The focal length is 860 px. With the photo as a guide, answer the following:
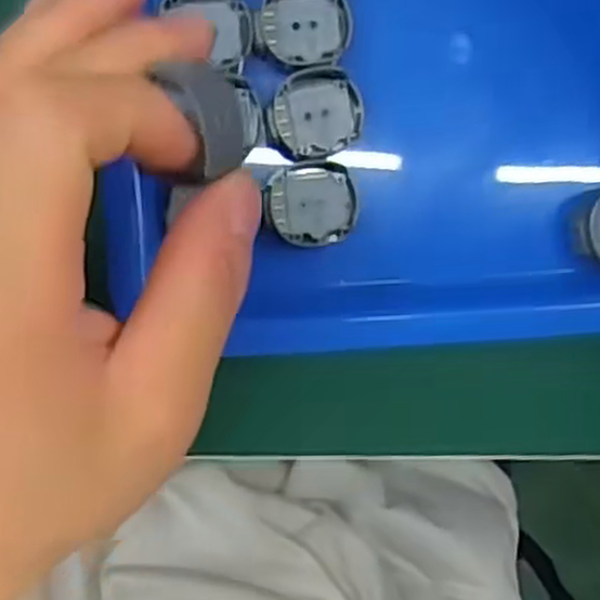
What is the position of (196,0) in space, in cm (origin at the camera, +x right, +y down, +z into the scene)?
(-3.1, -8.8, 25.3)

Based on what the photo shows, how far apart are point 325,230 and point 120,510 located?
10.9cm

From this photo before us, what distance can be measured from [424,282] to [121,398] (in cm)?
13.0

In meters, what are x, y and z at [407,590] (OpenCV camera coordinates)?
(0.047, 0.129, 0.378)

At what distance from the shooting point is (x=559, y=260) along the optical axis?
0.279m

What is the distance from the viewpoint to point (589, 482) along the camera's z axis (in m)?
1.097

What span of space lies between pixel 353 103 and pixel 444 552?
0.733 ft

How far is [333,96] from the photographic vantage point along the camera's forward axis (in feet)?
0.859

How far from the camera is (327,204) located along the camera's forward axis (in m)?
0.265

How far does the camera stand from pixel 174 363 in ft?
0.607

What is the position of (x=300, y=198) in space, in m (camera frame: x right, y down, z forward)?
(0.000, -0.031, 0.264)

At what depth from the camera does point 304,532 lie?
36.3 cm

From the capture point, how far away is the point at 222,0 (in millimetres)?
255

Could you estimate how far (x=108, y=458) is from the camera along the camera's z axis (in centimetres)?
18.3

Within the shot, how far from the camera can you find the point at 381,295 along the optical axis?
0.278 m
